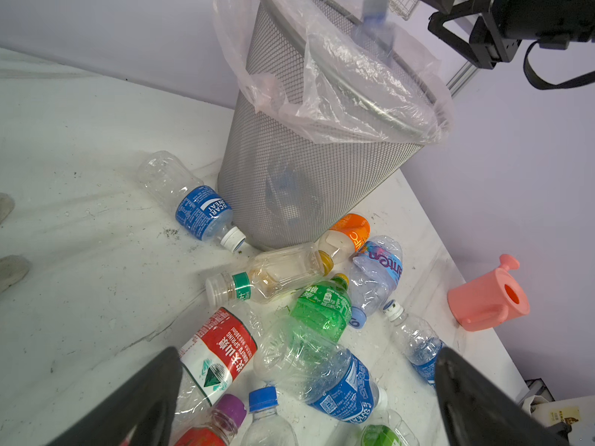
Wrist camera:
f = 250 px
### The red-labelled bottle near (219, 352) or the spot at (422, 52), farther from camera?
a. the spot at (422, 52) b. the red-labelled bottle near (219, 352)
a.

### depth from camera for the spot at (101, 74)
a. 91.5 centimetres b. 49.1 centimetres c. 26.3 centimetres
b.

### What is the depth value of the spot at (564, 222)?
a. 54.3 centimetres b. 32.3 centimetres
a.

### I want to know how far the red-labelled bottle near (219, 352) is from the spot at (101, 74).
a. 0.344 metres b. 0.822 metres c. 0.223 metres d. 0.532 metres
d.

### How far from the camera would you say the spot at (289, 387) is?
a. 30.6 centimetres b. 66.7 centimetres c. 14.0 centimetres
a.

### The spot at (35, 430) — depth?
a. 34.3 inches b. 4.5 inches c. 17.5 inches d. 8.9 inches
d.

